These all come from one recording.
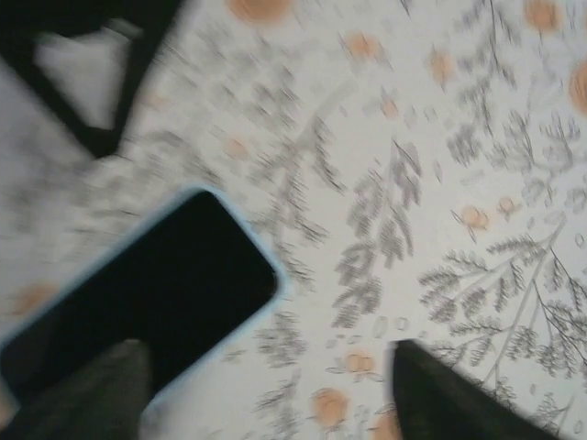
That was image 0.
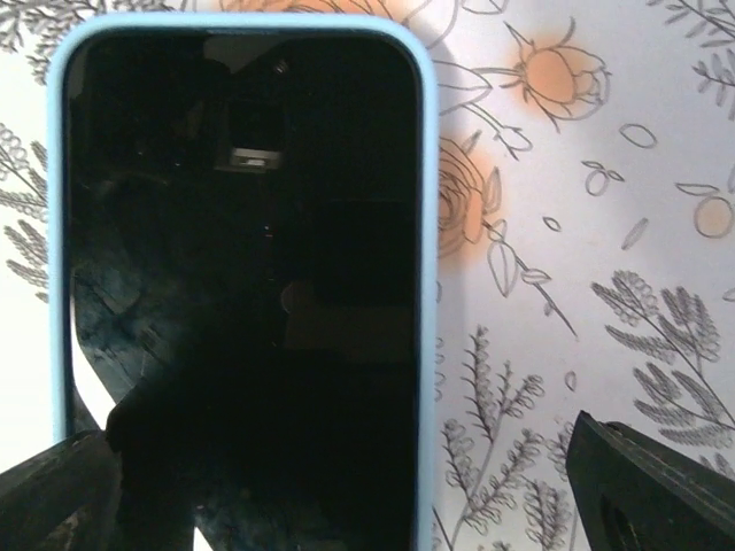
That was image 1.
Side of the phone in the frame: left.
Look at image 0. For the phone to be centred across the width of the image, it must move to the right.
